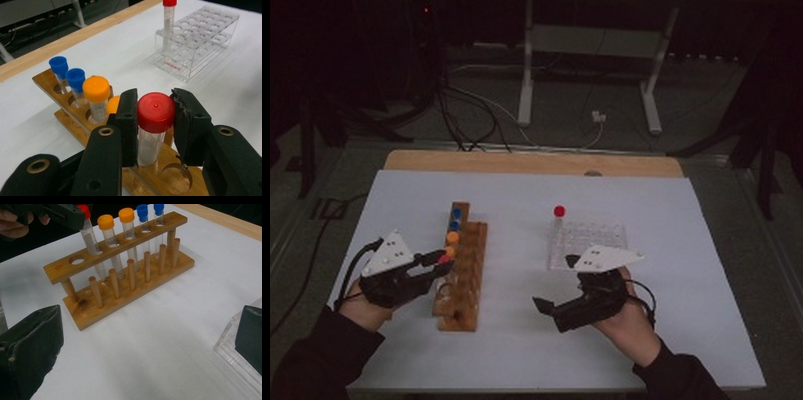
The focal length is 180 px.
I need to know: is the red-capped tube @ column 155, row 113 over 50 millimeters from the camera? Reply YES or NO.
YES
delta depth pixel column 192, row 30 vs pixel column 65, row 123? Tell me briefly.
Roughly 51 millimeters.
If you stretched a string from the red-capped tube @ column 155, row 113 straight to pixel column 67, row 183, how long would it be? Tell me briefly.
Approximately 45 millimeters.
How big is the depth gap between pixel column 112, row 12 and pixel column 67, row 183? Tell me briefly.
Close to 2013 millimeters.
